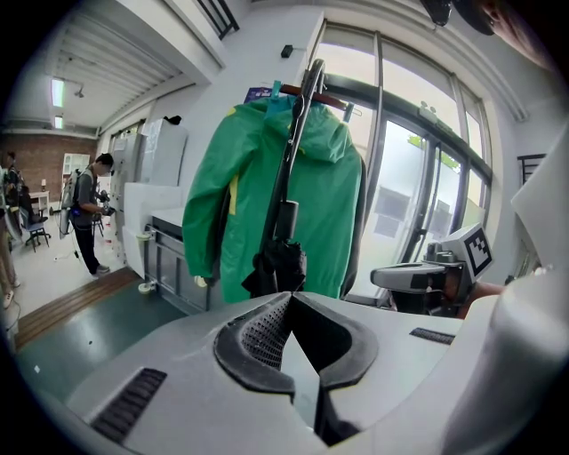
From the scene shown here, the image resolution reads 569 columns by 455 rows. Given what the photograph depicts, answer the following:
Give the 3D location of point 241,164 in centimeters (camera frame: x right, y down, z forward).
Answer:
(-11.4, -15.6, 30.7)

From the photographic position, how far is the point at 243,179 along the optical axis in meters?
0.336

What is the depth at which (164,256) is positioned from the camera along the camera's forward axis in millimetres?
950

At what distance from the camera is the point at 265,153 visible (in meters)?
0.349

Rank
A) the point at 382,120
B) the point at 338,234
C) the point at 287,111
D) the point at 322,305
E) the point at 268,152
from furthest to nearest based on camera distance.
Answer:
the point at 382,120, the point at 338,234, the point at 268,152, the point at 287,111, the point at 322,305

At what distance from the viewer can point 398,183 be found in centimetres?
126.1

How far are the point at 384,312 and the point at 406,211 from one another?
1.882m

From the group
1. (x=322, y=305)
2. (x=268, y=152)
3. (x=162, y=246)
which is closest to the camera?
(x=322, y=305)

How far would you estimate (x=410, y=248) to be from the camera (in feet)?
4.466

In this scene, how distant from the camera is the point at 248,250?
0.375 m

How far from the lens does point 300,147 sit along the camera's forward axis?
31.0 centimetres

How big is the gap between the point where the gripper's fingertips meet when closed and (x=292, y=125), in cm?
25.2

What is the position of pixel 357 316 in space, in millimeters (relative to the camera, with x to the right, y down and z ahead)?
(41, 52, 64)

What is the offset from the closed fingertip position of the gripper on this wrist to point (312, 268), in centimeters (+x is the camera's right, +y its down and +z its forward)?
(7.1, 7.5, 29.0)

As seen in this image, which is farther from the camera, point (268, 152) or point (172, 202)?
point (172, 202)

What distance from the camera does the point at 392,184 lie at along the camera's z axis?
1276mm

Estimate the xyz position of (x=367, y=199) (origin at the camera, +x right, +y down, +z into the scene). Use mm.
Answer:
(875, -304, 1316)

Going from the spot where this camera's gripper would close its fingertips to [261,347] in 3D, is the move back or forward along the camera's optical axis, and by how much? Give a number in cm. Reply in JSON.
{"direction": "back", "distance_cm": 4.0}

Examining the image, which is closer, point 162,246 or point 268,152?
point 268,152

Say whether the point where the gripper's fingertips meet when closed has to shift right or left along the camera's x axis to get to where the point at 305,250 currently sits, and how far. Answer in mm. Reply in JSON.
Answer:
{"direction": "right", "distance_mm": 47}

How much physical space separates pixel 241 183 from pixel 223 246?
18.5 cm

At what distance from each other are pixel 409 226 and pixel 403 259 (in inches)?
17.00

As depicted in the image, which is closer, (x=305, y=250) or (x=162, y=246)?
(x=305, y=250)

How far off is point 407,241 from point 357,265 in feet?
4.928

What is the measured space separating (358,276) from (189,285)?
1826 mm

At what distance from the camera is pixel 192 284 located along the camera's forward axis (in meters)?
0.914

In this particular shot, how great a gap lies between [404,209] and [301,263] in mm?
1783
